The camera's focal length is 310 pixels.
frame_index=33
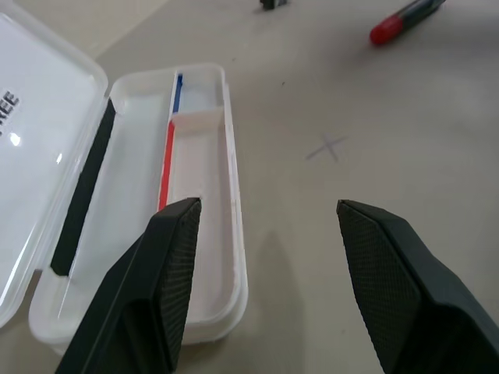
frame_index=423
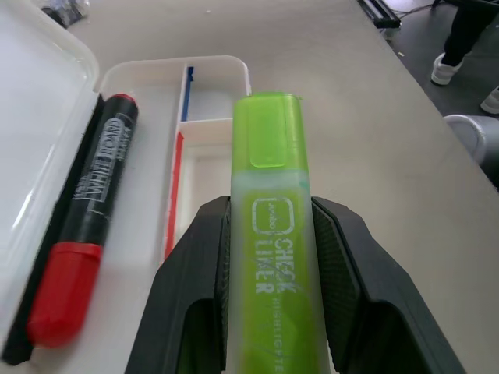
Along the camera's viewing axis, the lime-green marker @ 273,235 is eight centimetres out.
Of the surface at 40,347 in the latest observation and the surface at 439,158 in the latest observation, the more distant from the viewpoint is the surface at 439,158 in the latest observation.
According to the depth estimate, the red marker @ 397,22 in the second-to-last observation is twenty-seven centimetres from the camera.
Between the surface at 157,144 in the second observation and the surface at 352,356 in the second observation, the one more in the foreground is the surface at 352,356 in the second observation.
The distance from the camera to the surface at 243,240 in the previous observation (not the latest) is fifteen centimetres.
